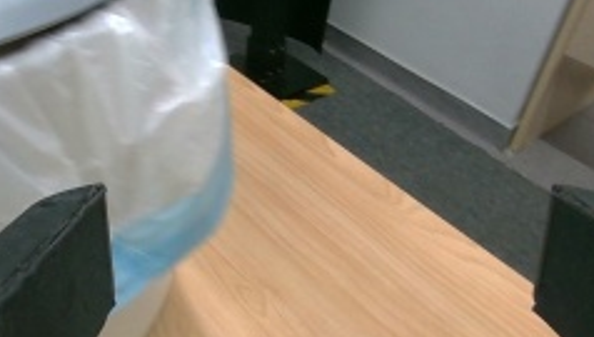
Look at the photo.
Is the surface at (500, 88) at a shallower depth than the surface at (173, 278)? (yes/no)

no

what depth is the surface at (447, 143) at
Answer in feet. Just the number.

5.2

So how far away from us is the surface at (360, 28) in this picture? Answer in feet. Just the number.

6.0

